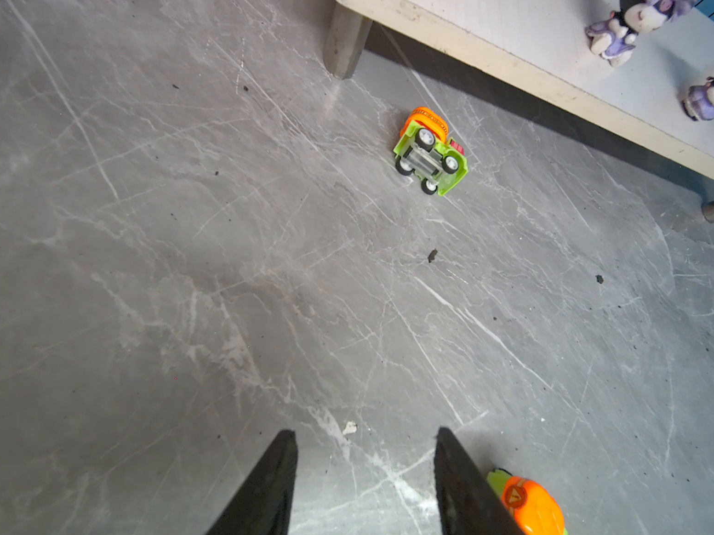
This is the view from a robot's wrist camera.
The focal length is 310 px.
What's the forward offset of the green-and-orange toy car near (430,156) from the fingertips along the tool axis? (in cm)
around 14.8 centimeters
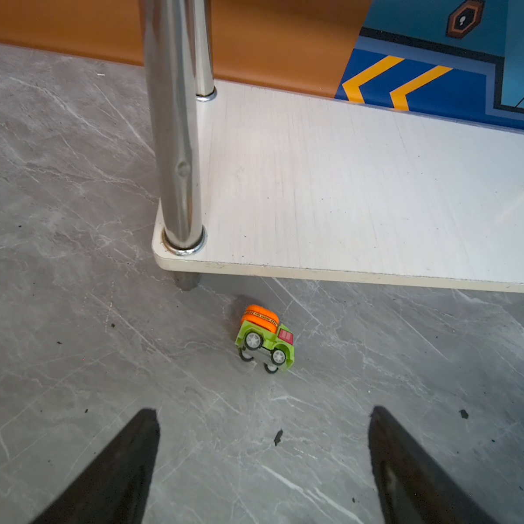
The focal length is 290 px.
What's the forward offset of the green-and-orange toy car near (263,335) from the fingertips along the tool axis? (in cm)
around 11.6 centimeters
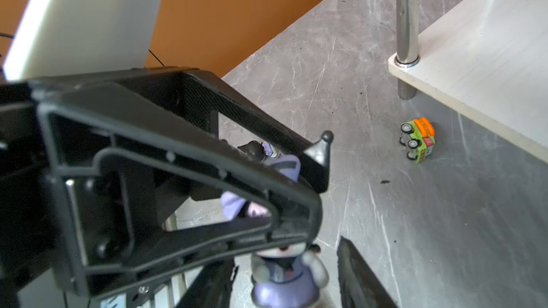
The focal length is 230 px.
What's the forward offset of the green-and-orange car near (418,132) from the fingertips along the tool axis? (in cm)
around 18.7 centimeters
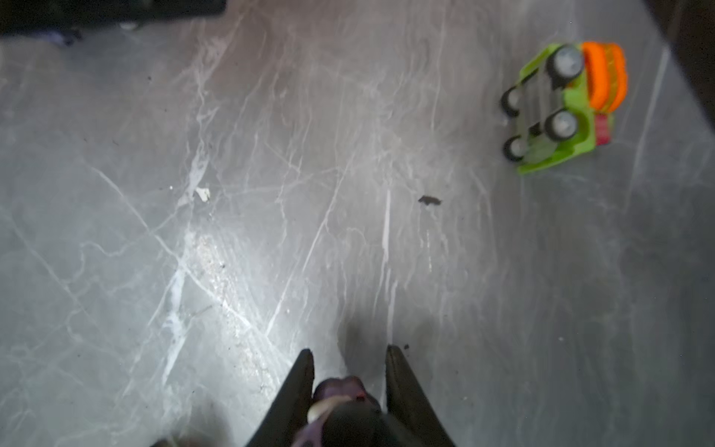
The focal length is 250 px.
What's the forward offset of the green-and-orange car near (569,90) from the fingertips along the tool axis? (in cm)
around 4.5 centimeters
